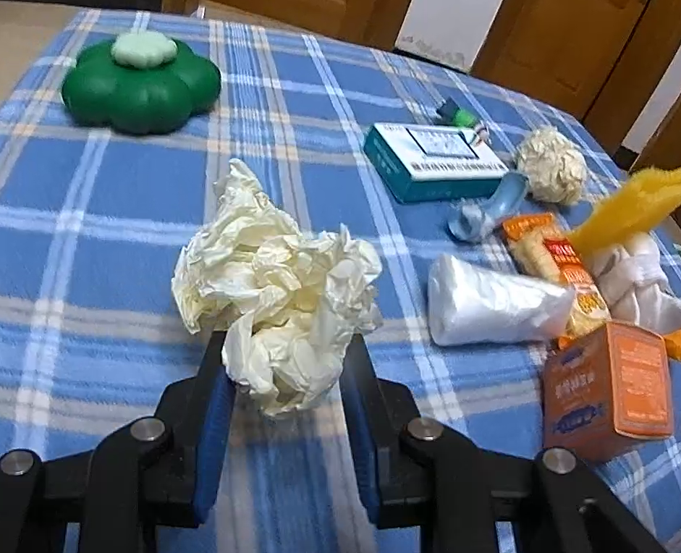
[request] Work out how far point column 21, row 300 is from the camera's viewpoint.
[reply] 13.7 cm
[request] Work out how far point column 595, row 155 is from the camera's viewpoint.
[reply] 42.2 cm
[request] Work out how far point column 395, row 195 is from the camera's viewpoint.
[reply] 24.5 cm
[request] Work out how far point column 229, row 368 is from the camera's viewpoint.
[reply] 9.8 cm
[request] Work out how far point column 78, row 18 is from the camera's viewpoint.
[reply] 28.1 cm
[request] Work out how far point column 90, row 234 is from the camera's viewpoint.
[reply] 16.6 cm
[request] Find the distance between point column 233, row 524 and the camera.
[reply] 12.1 cm
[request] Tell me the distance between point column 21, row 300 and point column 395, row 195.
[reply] 19.5 cm
